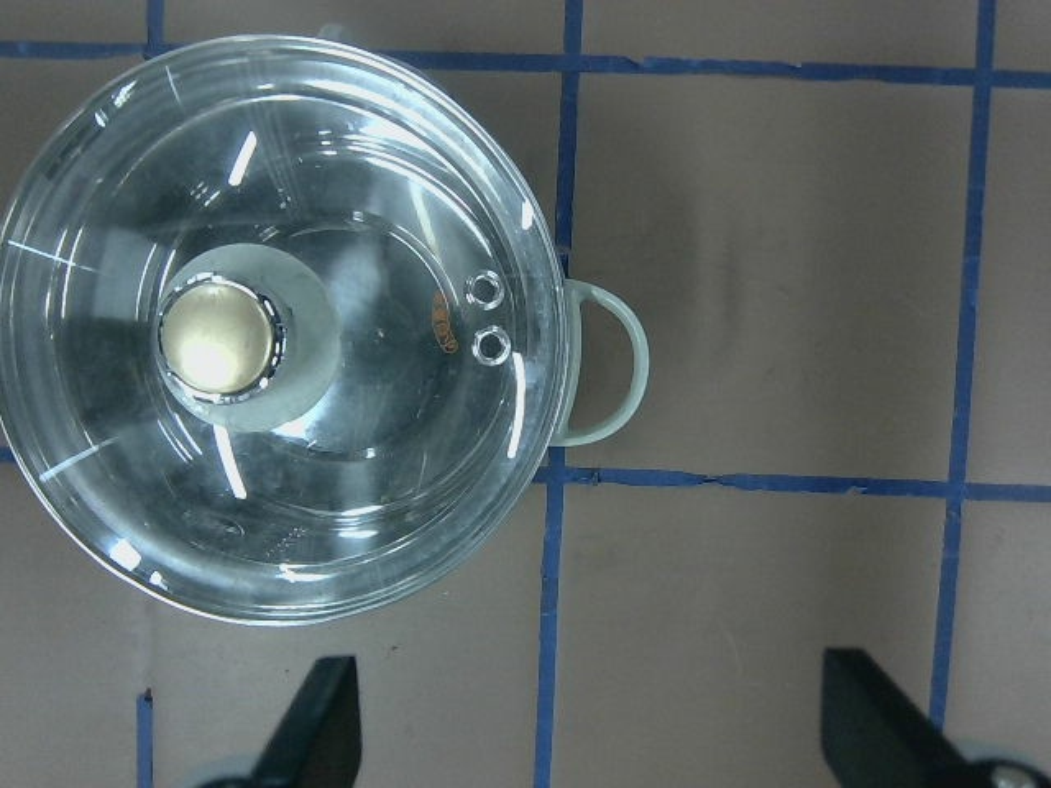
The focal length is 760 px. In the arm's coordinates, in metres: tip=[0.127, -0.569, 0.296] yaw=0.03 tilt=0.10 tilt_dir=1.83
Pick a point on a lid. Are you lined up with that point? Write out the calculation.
Lid: at (288, 329)
Spot straight below the gripper: (562, 493)
Gap right in the image ≈ -0.097 m
Gap up in the image ≈ 0.083 m
Image right, in the arm's axes = (cos(yaw), sin(yaw)) = (cos(0.03), sin(0.03)) = (1.000, 0.030)
Image up, in the arm's axes = (-sin(yaw), cos(yaw)) = (-0.030, 1.000)
Move = gap right × image right + gap up × image up = -0.097 × (1.000, 0.030) + 0.083 × (-0.030, 1.000) = (-0.099, 0.080) m
Goal = tip + move = (0.127, -0.569) + (-0.099, 0.080) = (0.028, -0.489) m
Distance to move = √((-0.099)² + 0.080²) = 0.127 m
Lined up (within 0.02 m)? 0.127 ≥ 0.02, so no
